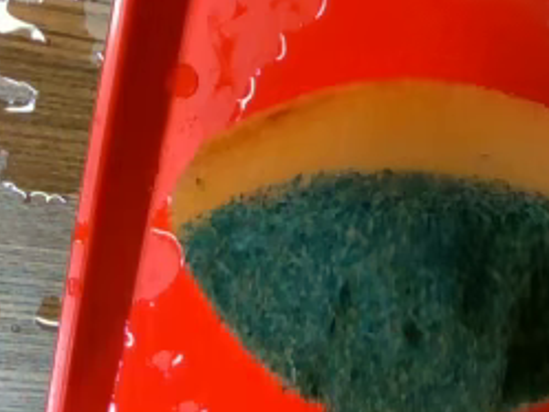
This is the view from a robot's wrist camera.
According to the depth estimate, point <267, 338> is 8.2 centimeters from the camera.
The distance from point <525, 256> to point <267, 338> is 3.0 centimeters.
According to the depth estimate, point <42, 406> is 20.9 centimeters from the camera.
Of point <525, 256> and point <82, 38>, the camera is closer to point <525, 256>.
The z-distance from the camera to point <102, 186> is 17.9 centimeters.
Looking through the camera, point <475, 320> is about 7.4 centimeters away.
